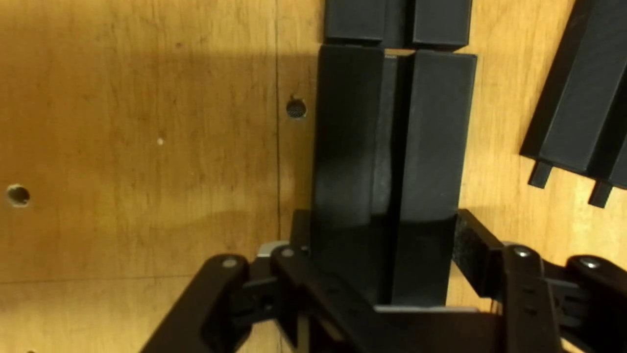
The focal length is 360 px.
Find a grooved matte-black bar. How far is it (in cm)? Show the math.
Location: (443, 79)
Endpoints: (403, 176), (460, 182)
Apparent span = sqrt((460 - 403)^2 + (182 - 176)^2) = 57 px
Physical span: about 2.5 cm
Depth = focal length * physical span / apparent span = 360 * 2.5 / 57 = 15.8 cm
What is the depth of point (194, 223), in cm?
17.2
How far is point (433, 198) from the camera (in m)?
0.15
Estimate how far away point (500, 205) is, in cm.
18.4
